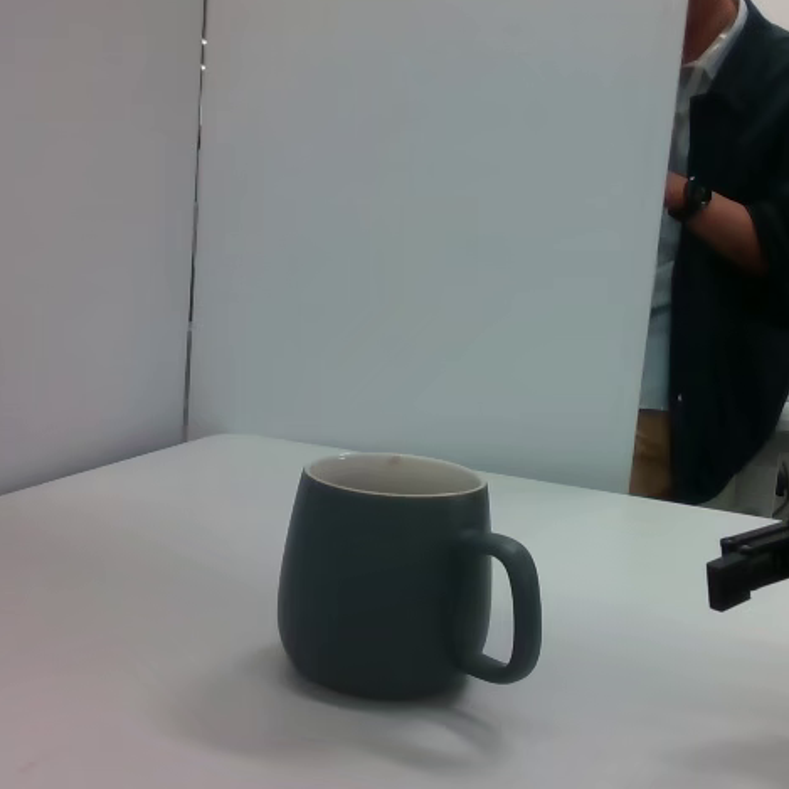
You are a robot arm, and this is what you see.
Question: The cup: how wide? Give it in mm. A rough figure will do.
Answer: The width of the cup is 111 mm.

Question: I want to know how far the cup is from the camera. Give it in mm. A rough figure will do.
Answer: From the viewpoint of this photo, the cup is 411 mm away.

